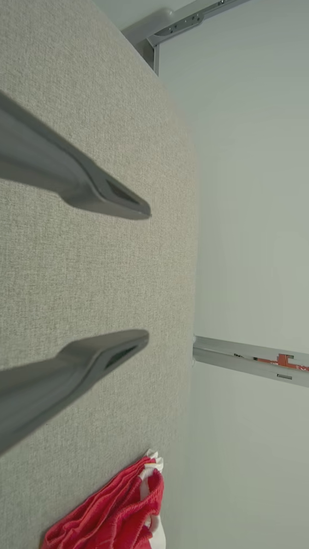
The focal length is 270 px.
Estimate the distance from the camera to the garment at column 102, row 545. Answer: 23.1 cm.
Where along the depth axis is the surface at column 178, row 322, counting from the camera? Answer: 40.8 cm.
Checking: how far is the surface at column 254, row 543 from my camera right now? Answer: 70.0 cm.
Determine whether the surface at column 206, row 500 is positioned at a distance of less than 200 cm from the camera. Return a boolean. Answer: True
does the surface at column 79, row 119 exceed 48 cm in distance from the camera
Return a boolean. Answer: False
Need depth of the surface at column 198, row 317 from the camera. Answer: 79.4 cm.
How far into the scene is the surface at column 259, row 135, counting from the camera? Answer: 69.8 cm.
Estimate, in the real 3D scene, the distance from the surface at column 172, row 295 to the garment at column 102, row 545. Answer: 26.7 cm.
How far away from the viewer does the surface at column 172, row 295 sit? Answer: 38.3 cm.
